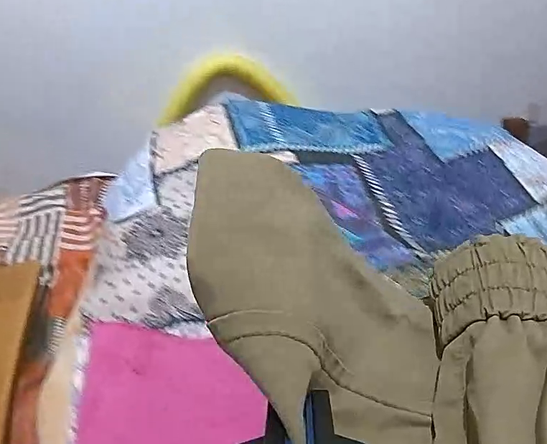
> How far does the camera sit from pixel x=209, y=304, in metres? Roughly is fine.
0.12 m
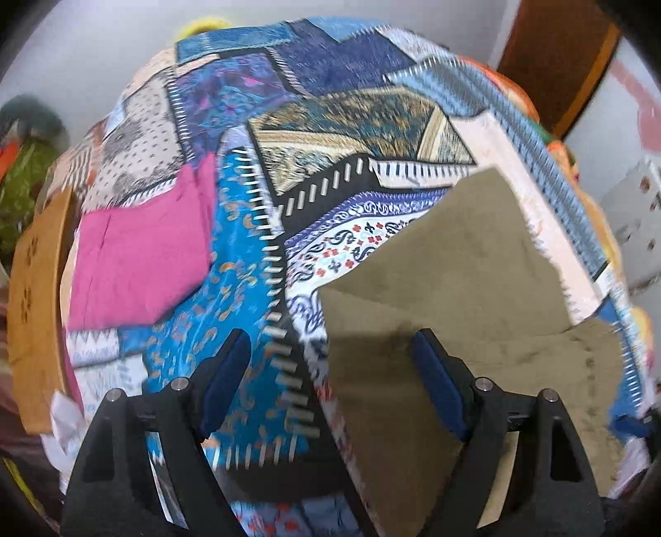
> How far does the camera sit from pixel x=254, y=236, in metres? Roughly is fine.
0.19 m
